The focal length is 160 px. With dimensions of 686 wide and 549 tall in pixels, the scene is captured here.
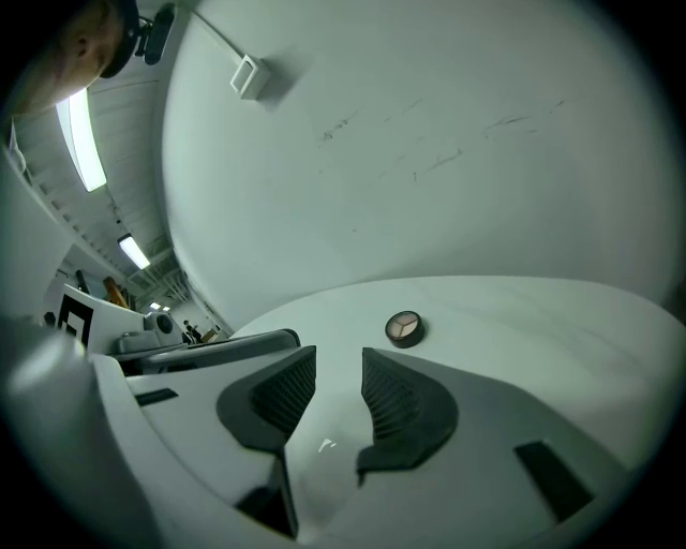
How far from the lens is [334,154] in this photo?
0.923ft

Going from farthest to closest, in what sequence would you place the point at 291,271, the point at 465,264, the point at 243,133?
the point at 291,271 → the point at 243,133 → the point at 465,264

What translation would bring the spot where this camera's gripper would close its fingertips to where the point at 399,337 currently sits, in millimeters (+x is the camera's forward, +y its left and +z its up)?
(78, -79, -30)

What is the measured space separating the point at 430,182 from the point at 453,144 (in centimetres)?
7.4

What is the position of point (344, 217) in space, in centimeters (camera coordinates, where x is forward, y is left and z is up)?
(34.8, -0.9, 11.6)

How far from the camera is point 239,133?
0.341 meters

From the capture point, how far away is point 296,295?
629 mm

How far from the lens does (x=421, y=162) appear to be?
223 mm

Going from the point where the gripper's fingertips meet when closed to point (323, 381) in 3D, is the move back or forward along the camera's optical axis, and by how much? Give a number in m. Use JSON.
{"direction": "forward", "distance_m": 0.100}

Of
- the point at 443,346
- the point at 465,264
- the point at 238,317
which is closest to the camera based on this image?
the point at 443,346

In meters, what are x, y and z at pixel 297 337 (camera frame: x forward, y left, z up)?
(0.119, 0.034, -0.053)

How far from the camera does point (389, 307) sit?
27.3 centimetres

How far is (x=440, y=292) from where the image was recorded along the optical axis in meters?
0.229

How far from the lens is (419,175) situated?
0.774ft

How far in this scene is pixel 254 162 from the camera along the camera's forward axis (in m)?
0.377

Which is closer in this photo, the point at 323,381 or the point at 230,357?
the point at 230,357

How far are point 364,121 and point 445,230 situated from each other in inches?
9.50

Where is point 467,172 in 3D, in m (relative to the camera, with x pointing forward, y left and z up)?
(0.195, -0.202, 0.155)

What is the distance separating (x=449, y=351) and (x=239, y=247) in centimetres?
80.6

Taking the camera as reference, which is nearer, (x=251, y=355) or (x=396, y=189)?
(x=251, y=355)

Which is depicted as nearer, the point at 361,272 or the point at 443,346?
the point at 443,346

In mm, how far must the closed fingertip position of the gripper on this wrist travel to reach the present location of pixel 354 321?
197

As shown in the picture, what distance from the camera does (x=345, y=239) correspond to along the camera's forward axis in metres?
0.380

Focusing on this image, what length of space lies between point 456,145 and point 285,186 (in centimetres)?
37.4

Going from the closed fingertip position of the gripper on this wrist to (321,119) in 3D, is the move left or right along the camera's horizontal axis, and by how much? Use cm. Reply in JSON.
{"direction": "left", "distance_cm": 3.1}

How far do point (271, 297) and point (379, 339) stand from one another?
26.62 inches

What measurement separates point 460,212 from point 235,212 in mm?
700
